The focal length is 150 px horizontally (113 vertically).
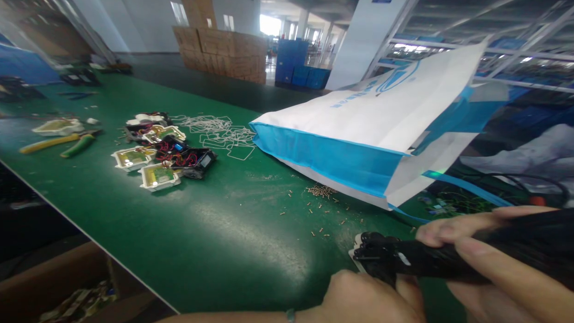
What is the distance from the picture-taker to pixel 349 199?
346mm

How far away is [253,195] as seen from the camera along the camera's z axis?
1.028 ft

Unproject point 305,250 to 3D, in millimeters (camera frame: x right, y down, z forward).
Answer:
(30, 194, 244)

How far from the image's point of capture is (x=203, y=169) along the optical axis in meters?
0.32

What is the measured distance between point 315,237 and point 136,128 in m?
0.58

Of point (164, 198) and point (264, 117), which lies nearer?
point (164, 198)

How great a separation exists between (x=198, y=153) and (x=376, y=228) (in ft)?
1.47

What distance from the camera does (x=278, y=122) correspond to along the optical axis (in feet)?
1.15

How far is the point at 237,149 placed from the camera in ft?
1.43

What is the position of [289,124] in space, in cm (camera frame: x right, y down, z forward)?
(0.4, -10.7, 32.1)

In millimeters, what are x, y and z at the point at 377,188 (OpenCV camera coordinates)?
(129, 52, 221)

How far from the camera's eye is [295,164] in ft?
1.15

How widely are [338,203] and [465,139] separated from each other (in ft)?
1.21

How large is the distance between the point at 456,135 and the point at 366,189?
1.227 ft

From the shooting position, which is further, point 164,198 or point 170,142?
point 170,142

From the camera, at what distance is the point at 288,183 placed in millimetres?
355

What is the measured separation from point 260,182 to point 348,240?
225 mm

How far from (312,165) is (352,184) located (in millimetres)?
92

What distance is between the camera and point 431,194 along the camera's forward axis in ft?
1.27

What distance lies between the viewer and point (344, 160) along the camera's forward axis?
23.9 cm
